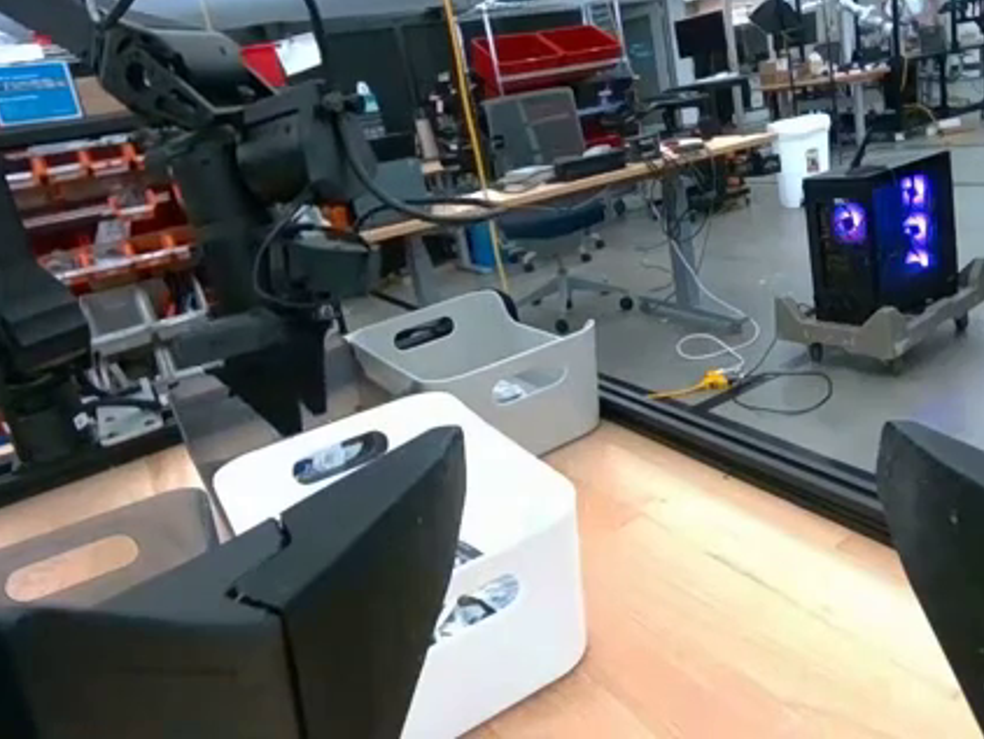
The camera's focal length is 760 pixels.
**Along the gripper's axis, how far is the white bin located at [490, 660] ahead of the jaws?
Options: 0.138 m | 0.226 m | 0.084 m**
0.138 m

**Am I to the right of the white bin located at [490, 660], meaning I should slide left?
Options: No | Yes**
Yes

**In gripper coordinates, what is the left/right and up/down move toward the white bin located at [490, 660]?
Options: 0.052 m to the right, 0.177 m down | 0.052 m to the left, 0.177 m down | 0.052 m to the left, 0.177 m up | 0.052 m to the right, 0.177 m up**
0.052 m to the left, 0.177 m down

